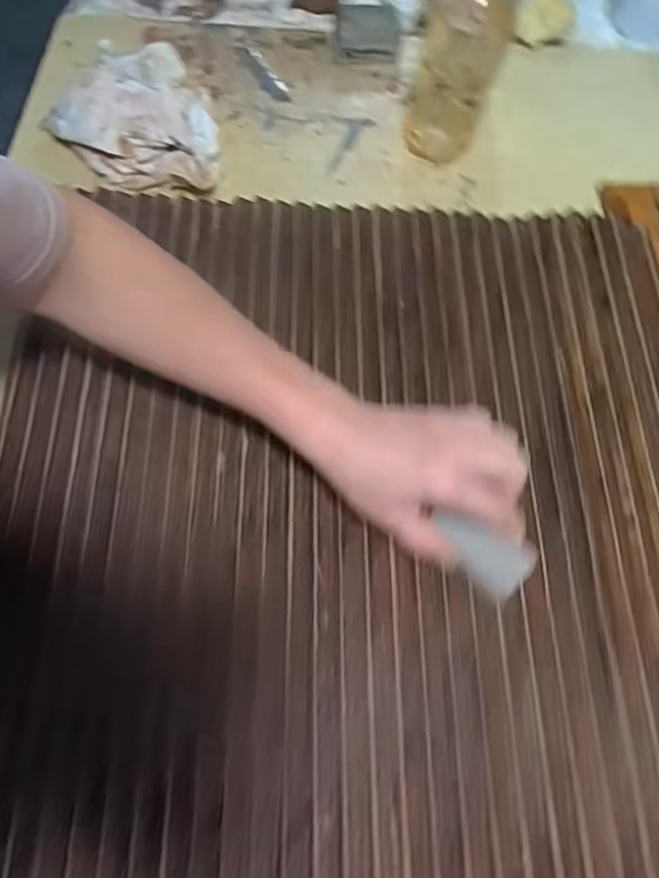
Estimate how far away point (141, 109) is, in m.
0.598
